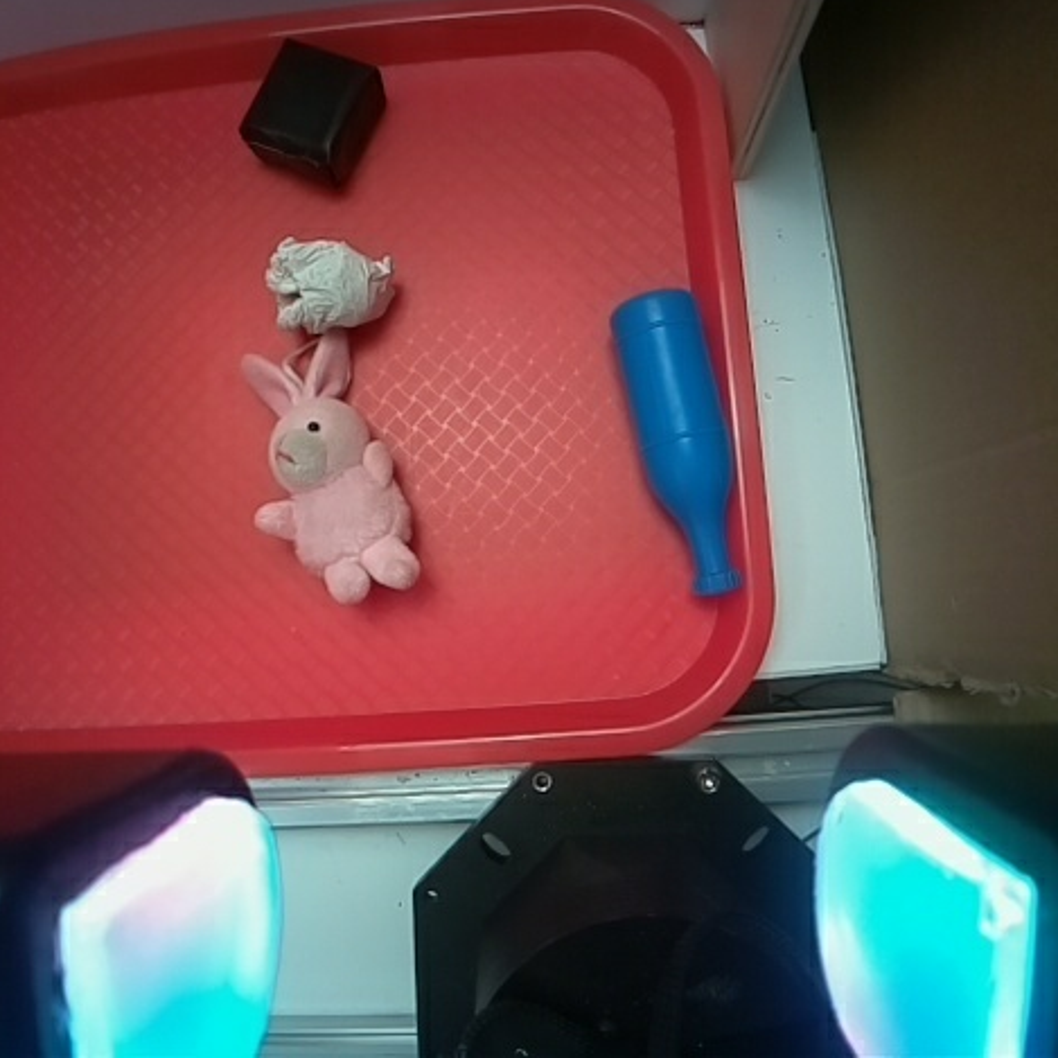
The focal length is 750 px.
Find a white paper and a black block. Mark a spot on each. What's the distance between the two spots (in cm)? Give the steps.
White paper: pixel (328, 280), depth ≈ 26.0 cm
Black block: pixel (314, 113), depth ≈ 28.0 cm
Gap across the image ≈ 7.4 cm
Depth gap = 28.0 - 26.0 = 2.0 cm
Distance = sqrt(gap across the image^2 + depth gap^2) = sqrt(7.4^2 + 2.0^2) = 7.7 cm
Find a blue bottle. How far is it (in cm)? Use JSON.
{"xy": [677, 429], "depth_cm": 25.7}
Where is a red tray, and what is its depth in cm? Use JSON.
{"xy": [725, 630], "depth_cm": 27.0}
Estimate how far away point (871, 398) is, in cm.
27.4
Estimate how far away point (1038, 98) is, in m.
0.163
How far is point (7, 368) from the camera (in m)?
0.293
